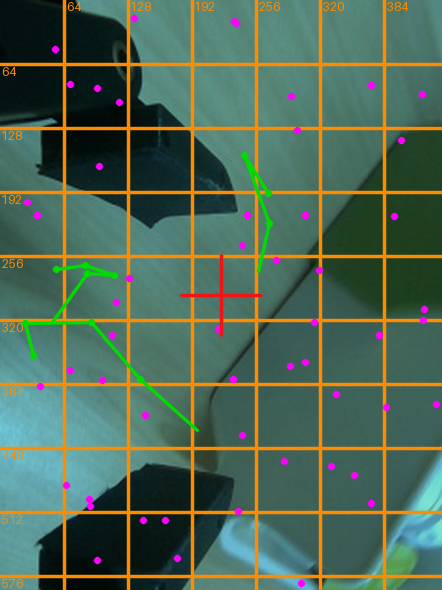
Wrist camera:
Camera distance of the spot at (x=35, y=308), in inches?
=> 6.2
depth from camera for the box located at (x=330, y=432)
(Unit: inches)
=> 6.0
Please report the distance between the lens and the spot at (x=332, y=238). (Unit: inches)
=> 9.1
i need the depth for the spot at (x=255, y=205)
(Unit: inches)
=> 8.3
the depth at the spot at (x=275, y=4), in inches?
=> 7.8
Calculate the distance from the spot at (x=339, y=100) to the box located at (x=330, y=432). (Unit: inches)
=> 7.3
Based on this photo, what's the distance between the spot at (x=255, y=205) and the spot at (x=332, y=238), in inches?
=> 2.1
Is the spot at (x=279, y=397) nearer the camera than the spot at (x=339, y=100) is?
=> yes
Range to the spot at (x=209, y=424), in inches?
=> 8.5
